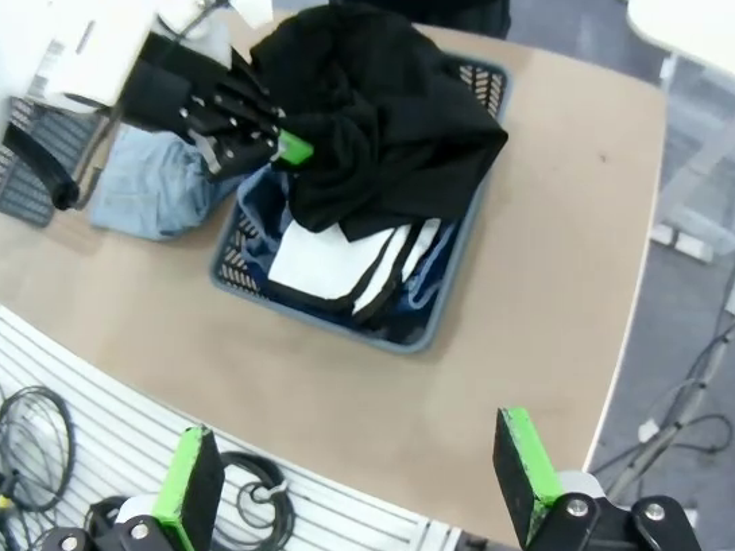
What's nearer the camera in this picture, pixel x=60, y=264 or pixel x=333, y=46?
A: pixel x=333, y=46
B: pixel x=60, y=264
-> A
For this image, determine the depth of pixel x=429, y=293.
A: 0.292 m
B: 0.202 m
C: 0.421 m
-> C
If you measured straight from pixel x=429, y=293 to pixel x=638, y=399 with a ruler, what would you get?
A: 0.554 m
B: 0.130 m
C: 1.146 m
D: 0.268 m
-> C
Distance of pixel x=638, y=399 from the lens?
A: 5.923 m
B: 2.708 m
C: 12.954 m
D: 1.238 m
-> D
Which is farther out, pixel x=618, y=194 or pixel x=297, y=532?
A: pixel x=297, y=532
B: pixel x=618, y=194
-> A
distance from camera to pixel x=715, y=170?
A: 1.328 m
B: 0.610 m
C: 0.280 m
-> A
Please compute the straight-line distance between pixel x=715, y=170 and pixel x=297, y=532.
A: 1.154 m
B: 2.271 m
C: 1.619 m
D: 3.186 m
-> C
